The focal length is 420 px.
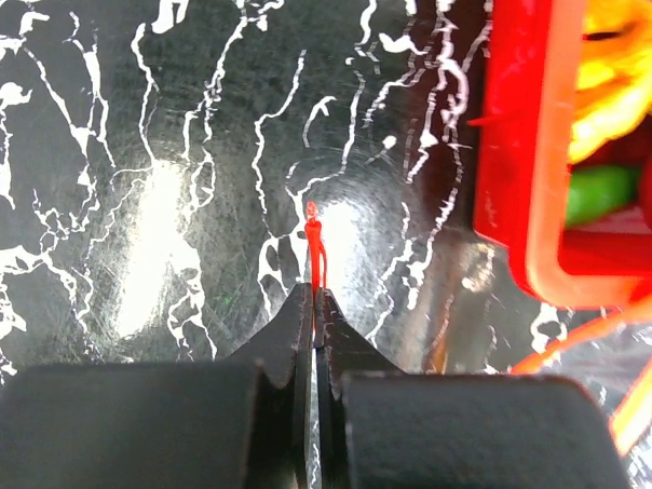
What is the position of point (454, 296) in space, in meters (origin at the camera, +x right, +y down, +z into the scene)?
(0.073, 0.029, 0.238)

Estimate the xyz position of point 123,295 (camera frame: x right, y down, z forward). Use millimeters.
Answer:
(-103, 26, 212)

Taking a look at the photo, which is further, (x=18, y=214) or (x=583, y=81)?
(x=18, y=214)

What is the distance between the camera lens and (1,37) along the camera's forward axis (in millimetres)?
186

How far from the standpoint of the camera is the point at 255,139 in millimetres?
208

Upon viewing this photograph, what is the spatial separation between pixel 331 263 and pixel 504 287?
0.102 meters

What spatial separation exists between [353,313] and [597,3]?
0.582 feet

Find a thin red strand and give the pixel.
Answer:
(316, 246)

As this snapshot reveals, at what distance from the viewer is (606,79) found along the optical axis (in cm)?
17.6

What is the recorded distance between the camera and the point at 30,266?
0.204 metres

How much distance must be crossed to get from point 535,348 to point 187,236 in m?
0.210

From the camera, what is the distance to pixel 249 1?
0.197 m

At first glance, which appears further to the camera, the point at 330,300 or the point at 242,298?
the point at 242,298

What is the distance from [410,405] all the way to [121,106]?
8.27 inches

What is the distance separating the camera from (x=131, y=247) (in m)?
0.209

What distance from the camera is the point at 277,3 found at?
19.9cm

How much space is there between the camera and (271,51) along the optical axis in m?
0.202

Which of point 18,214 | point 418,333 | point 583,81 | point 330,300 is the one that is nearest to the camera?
point 330,300
